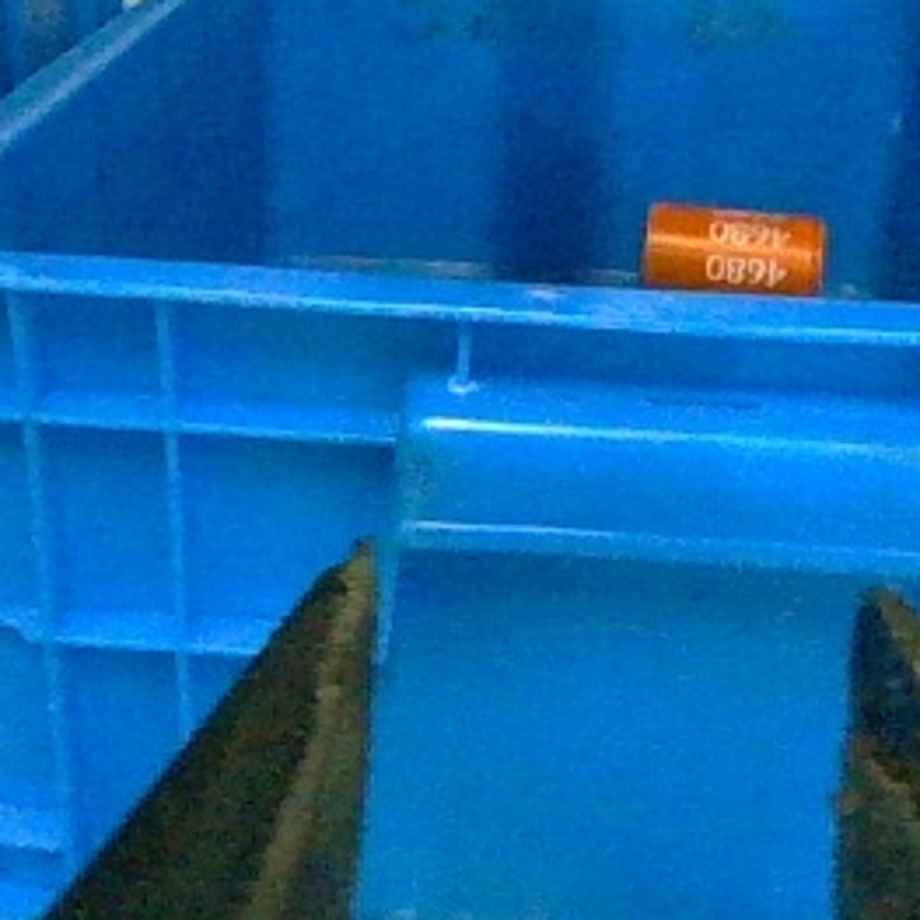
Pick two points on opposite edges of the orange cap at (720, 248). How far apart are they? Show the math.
Real size: about 7.7 cm
Edges: (645, 245), (823, 254)
Size in pixels = sqrt((823 - 645)^2 + (254 - 245)^2) = 178 px
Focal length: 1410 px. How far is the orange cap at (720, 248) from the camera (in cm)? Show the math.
Distance from the camera = focal length * real size / size in pixels = 1410 * 7.7 / 178 = 61.0 cm
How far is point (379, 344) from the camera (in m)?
0.25
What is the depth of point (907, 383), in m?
0.24
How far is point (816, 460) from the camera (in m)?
0.24
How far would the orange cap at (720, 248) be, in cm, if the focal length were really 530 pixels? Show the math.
Distance from the camera = focal length * real size / size in pixels = 530 * 7.7 / 178 = 22.9 cm
